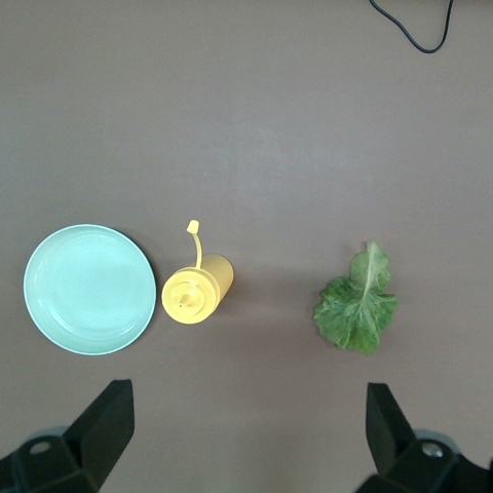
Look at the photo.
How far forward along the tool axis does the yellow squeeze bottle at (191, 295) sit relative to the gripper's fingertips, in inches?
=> 10.8 inches
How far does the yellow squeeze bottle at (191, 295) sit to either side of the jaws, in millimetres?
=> 84 millimetres to the left
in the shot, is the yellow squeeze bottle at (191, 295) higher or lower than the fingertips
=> higher
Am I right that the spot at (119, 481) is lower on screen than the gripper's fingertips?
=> yes
